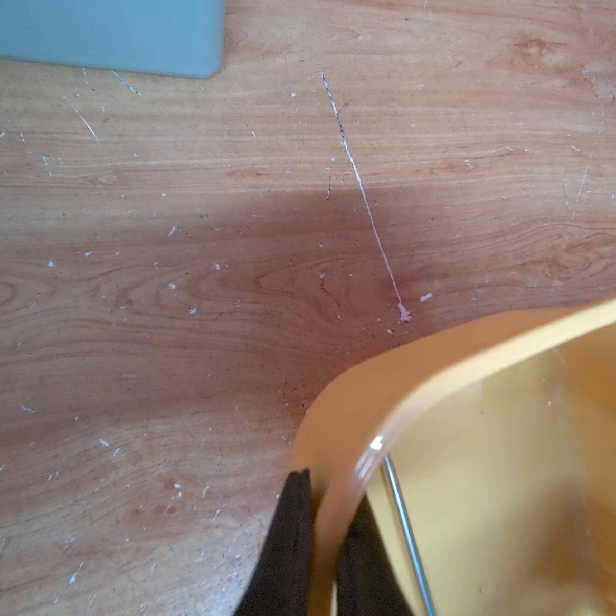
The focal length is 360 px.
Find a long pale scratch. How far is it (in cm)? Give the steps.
Pixel: (404, 313)
Endpoints: (326, 79), (407, 322)
Size in pixels = √((407 - 326)² + (322 - 79)²) = 256 px
True size ≈ 17.3 cm
Distance from the camera = focal length · true size / size in pixels = 360 · 17.3 / 256 = 24.3 cm
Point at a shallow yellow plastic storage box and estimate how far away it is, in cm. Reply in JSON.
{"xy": [566, 427], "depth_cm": 16.8}
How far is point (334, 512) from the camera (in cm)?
7.0
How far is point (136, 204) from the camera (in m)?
0.207
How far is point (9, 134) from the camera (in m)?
0.201
